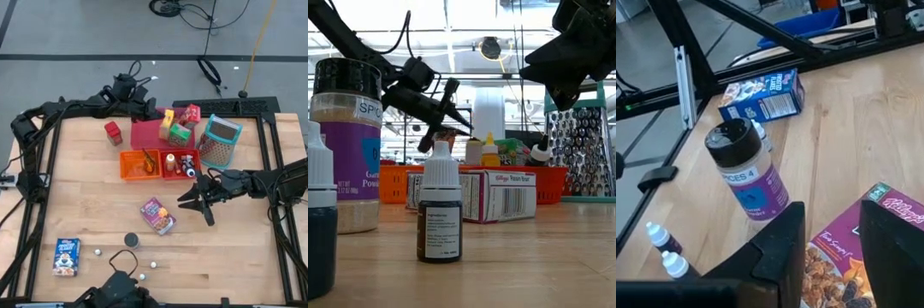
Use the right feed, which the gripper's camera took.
Need the farther of the point at (655, 126) and the black-lidded spice jar at pixel (748, 166) from the camera. Reply in plain English. Answer: That would be the point at (655, 126).
Is the point at (750, 110) at less than 10 inches from the camera? True or false? Answer: false
Report the depth value at the point at (853, 54). Answer in inches. Reply in plain English. Answer: It's about 21.8 inches away.
